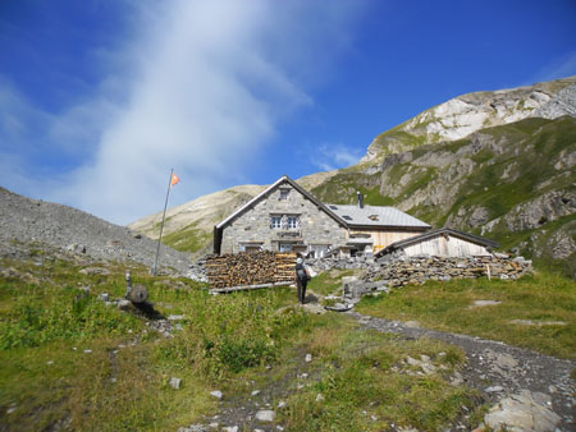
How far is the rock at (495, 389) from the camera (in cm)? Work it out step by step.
Opposite edges: (485, 389), (504, 388)
Physical size ≈ 23.0 cm
Size in pixels = √((504 − 485)² + (389 − 388)²) = 19 px
Focal length ≈ 450 px
Depth = focal length × physical size / size in pixels = 450 × 23.0 / 19 = 544.7 cm
